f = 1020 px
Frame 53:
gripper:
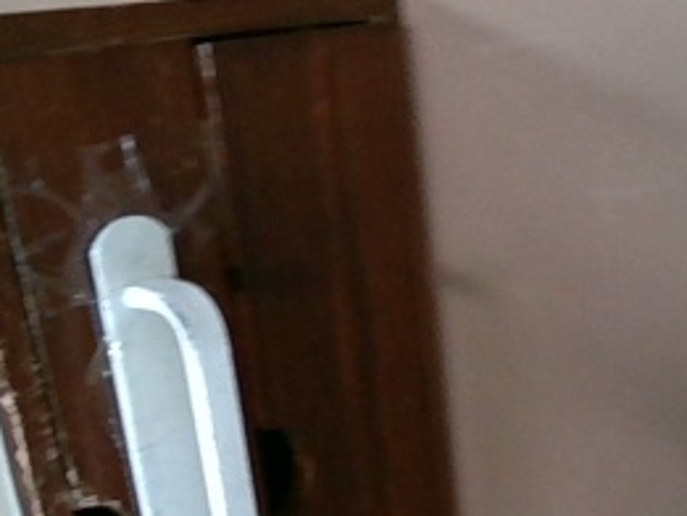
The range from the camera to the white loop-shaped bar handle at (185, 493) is 35.0 centimeters.
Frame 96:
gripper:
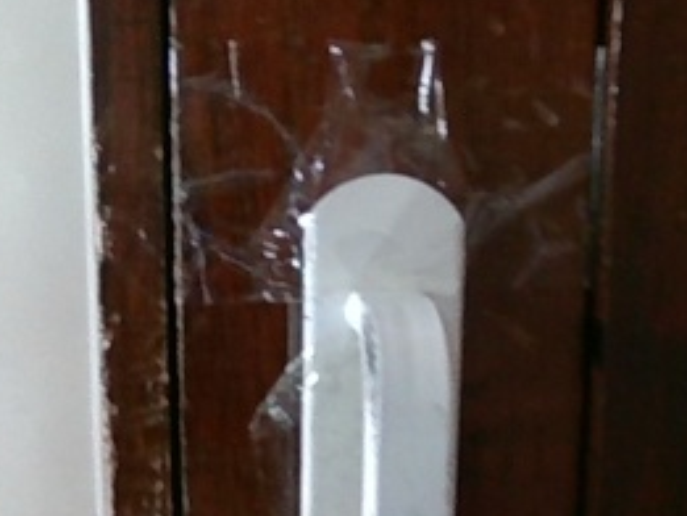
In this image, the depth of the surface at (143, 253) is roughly 18.9 centimeters.
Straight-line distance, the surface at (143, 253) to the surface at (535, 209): 7.4 centimeters.
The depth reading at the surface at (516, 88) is 19.4 centimeters.
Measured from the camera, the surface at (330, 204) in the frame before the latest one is 40.5 centimeters away.
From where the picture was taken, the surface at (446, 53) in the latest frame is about 19.2 centimeters away.
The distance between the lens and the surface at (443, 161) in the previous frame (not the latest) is 43.9 centimeters.
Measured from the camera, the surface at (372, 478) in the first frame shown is 43.9 centimeters away.
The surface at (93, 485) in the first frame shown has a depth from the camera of 33.3 centimeters.
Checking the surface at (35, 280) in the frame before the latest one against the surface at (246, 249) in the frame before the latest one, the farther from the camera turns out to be the surface at (246, 249) in the frame before the latest one.
